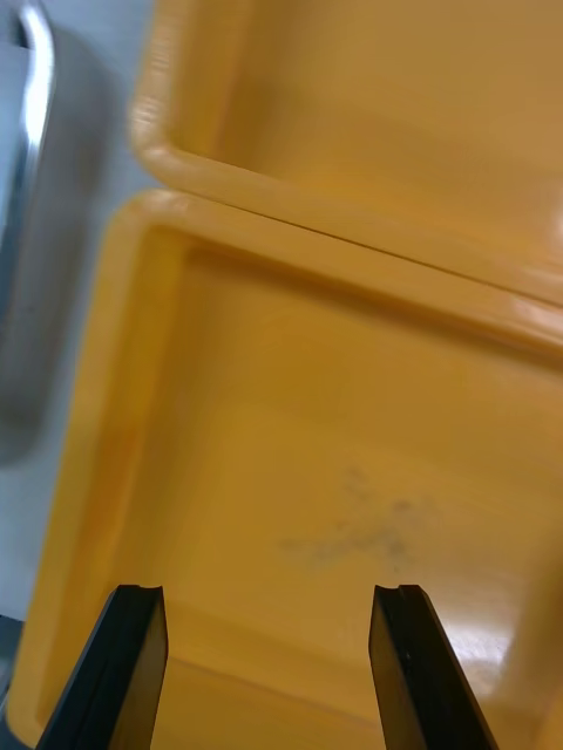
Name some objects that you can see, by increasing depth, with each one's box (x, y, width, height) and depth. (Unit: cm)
- yellow plastic tray: [131, 0, 432, 304], 23.4 cm
- yellow plastic tray: [8, 191, 555, 559], 27.2 cm

